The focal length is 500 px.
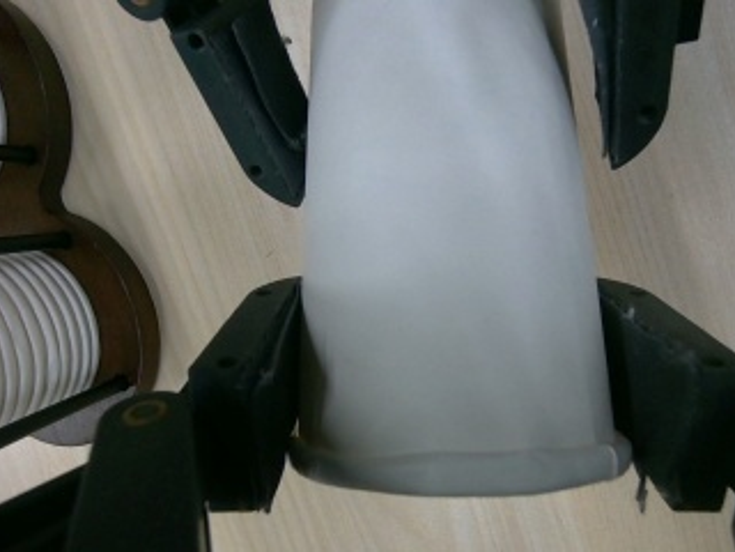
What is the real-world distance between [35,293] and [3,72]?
94 millimetres

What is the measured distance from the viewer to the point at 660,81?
0.079 meters

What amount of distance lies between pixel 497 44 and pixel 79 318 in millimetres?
202

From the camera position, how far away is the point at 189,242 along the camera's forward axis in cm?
21.2

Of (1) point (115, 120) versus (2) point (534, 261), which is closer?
(2) point (534, 261)

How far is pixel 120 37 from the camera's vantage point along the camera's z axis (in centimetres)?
20.7

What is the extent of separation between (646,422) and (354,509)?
0.164 meters

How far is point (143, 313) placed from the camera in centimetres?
21.6

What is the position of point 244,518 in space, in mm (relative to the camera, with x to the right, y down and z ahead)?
(-54, 107, 224)

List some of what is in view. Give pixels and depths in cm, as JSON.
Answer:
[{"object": "cup", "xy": [446, 277], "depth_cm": 6.4}]

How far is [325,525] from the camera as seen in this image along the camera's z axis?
0.211 metres

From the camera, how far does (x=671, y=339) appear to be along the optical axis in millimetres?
63

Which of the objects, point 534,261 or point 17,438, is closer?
point 534,261

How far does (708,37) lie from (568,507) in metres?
0.161

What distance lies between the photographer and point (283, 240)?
19.7 cm

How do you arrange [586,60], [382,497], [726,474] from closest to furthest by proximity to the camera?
[726,474]
[586,60]
[382,497]

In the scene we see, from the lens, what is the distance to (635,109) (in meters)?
0.082

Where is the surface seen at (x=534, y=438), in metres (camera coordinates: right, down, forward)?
(0.020, 0.020, 0.059)
